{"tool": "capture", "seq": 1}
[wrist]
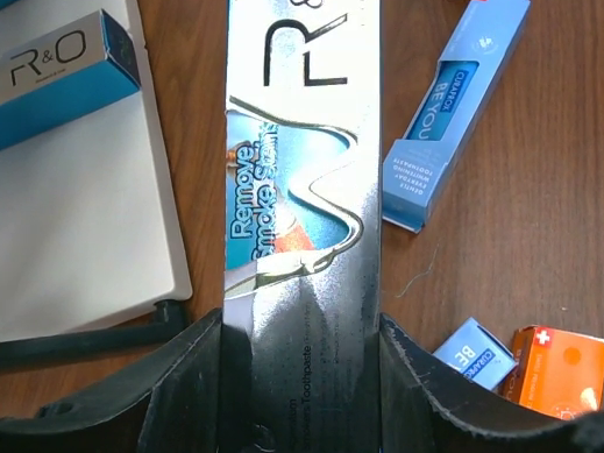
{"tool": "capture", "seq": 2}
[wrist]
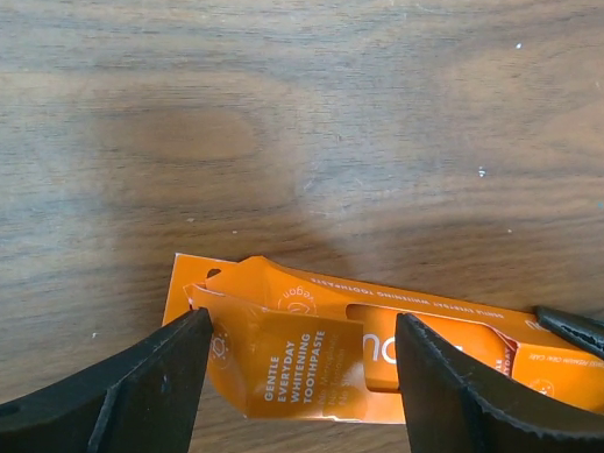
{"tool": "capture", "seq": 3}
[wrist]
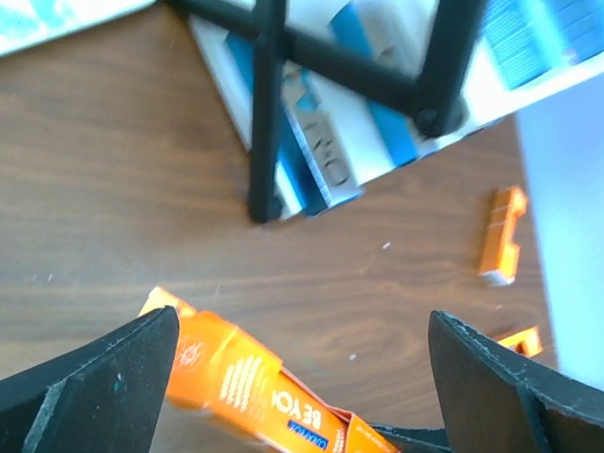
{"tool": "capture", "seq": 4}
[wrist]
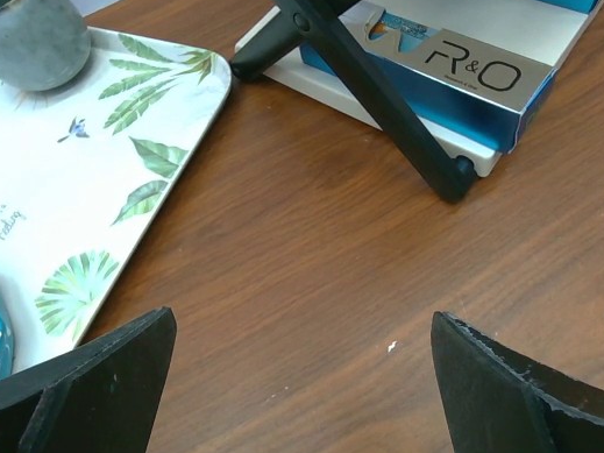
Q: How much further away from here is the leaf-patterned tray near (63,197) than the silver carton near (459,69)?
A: 93 millimetres
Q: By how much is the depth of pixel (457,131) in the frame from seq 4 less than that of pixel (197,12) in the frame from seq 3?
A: 93 millimetres
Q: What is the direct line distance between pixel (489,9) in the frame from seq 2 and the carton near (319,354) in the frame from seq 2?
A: 130 millimetres
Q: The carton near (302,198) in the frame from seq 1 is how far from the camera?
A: 131 millimetres
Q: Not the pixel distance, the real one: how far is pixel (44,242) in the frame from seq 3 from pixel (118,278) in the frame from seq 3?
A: 56 millimetres
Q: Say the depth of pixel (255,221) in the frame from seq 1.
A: 132 millimetres
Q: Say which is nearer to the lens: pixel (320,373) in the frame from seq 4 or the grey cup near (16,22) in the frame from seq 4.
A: pixel (320,373) in the frame from seq 4
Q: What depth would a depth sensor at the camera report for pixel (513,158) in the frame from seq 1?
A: 290 millimetres
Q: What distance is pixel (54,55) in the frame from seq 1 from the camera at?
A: 329 millimetres
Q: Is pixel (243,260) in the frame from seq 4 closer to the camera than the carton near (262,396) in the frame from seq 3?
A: no
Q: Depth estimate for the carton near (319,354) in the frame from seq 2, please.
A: 140 millimetres
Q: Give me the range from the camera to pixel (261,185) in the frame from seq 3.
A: 403 millimetres
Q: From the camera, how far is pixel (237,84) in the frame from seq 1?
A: 141 millimetres
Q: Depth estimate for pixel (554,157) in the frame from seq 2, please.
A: 179 millimetres
